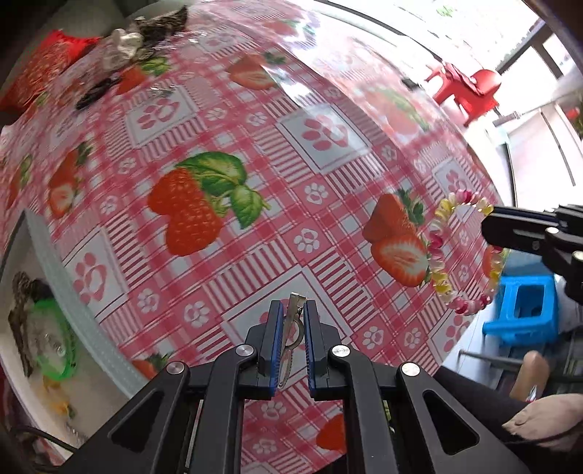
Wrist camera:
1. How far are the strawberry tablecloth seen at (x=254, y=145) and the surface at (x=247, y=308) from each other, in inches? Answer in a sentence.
The distance separating the strawberry tablecloth seen at (x=254, y=145) and the surface at (x=247, y=308) is roughly 4.6in.
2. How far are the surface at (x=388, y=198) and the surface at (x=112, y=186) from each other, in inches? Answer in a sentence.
The distance separating the surface at (x=388, y=198) and the surface at (x=112, y=186) is roughly 8.8in.
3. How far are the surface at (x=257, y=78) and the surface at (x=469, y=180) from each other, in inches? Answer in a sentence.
The distance separating the surface at (x=257, y=78) and the surface at (x=469, y=180) is roughly 10.5in.
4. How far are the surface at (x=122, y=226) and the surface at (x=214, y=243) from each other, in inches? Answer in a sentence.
The distance separating the surface at (x=122, y=226) and the surface at (x=214, y=243) is roughly 2.9in.
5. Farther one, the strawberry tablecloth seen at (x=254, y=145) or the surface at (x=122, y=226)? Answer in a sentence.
Between the strawberry tablecloth seen at (x=254, y=145) and the surface at (x=122, y=226), the more distant from the lens is the strawberry tablecloth seen at (x=254, y=145).
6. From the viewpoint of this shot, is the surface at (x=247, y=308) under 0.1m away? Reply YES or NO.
NO
